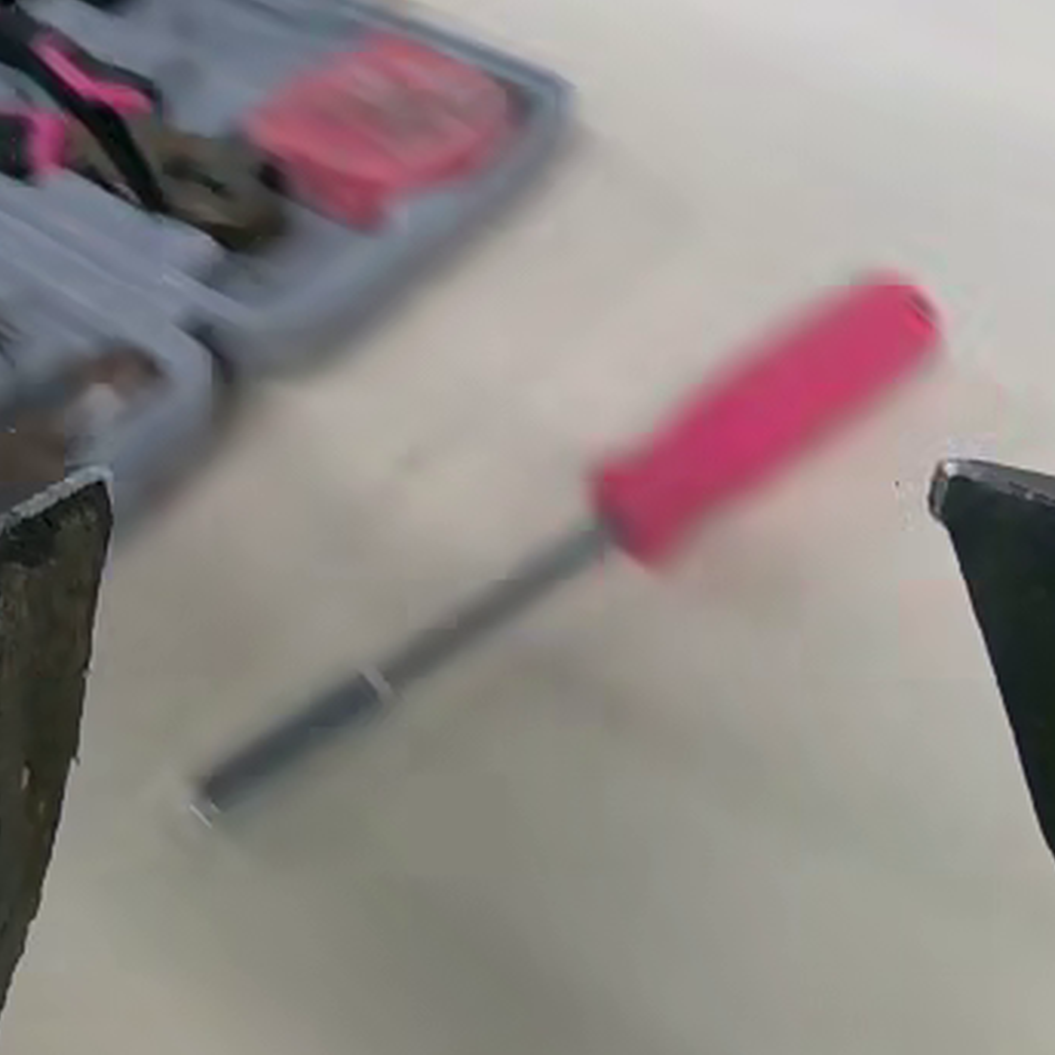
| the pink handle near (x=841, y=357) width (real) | 2 cm. |
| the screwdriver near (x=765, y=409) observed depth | 23 cm. |
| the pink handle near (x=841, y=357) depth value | 24 cm. |
